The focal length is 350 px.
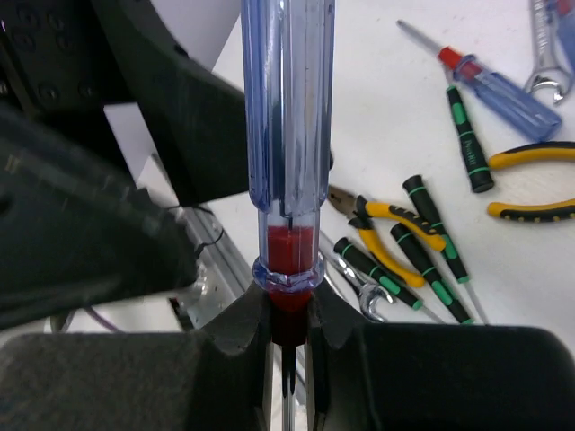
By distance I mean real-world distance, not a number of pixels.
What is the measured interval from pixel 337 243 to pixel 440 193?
10.7cm

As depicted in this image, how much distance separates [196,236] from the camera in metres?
0.542

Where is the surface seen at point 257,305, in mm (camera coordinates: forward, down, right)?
(98, 24, -10)

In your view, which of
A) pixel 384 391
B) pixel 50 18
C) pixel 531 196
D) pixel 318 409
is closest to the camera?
pixel 384 391

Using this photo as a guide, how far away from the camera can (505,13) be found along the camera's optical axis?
0.292 metres

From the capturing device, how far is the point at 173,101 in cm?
14.3

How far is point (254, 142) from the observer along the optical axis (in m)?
0.092

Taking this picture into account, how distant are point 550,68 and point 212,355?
0.326 meters

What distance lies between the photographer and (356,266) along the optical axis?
336mm

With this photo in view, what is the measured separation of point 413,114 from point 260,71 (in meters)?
0.285

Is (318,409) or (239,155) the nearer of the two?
(318,409)

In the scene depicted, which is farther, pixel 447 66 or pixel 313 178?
pixel 447 66

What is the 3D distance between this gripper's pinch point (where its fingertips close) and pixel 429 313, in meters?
0.192

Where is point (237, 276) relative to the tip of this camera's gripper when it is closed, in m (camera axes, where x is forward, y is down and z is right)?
(0.319, 0.054, -0.070)

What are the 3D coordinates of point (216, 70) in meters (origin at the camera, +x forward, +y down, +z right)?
(0.600, -0.252, -0.129)

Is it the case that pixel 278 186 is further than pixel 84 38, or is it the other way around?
pixel 84 38

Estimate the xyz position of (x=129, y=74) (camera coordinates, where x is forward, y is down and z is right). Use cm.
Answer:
(14.5, -5.9, -6.7)

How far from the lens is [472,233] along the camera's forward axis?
0.280 metres

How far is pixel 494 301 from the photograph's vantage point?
26.2cm

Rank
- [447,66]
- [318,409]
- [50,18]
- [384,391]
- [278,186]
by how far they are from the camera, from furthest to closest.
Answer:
[447,66], [50,18], [278,186], [318,409], [384,391]

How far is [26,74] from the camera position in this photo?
0.120 metres

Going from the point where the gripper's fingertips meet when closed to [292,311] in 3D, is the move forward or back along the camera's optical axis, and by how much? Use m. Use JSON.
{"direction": "back", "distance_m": 0.041}

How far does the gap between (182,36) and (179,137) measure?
1.752 feet

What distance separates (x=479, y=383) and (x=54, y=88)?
0.503 ft

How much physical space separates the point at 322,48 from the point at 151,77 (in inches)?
3.53

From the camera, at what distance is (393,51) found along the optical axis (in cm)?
36.0

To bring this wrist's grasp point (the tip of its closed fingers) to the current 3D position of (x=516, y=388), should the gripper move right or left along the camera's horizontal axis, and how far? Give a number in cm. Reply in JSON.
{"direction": "right", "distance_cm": 2.2}
